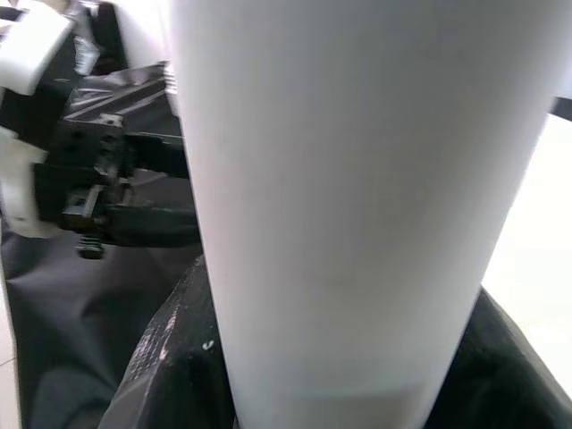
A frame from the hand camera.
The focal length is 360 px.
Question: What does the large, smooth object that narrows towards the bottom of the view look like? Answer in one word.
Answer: Cup

Question: Does the point at (357, 179) appear closer to the camera than pixel (151, 144) in this picture? True or false?
Answer: True

Question: Depth-wise, pixel (1, 102) or pixel (246, 71): which comes first? Answer in a sentence.
Answer: I'd say pixel (246, 71).

Question: What depth would a depth sensor at the camera report for pixel (108, 206)? Answer in a sentence.
Answer: It's about 16.5 cm away.

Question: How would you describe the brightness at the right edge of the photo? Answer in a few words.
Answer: Very bright and overexposed

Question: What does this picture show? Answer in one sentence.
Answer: A plain whitish, tapered object like a cup fills the middle of a close-up view, with dark gripper parts below it and black and white equipment in front of dark sheeting on the left.

